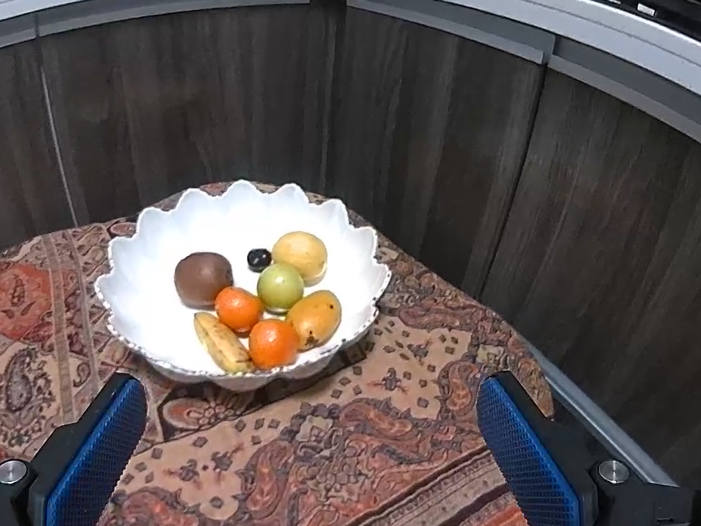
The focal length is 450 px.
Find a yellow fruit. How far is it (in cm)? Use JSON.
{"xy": [299, 256], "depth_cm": 47.0}
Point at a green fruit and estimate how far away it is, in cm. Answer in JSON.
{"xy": [281, 288], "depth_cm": 44.2}
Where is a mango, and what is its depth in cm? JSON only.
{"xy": [314, 318], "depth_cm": 40.9}
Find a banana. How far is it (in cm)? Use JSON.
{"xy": [222, 343], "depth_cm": 39.3}
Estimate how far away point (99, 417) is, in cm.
9.0
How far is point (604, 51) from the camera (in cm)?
31.3
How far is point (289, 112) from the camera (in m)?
0.719
